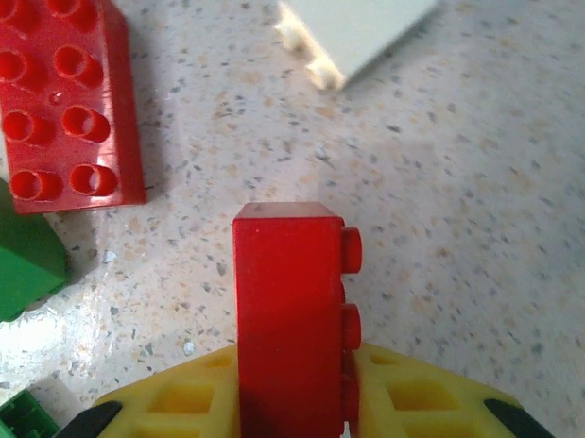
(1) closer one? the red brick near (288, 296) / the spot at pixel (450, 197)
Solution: The red brick near (288, 296).
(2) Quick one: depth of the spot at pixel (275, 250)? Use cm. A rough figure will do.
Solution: 7 cm.
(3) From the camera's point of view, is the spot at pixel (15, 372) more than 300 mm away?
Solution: No.
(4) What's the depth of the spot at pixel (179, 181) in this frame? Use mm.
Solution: 126 mm.
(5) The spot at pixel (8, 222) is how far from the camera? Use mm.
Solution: 107 mm.
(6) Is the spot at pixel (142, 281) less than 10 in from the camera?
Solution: Yes.
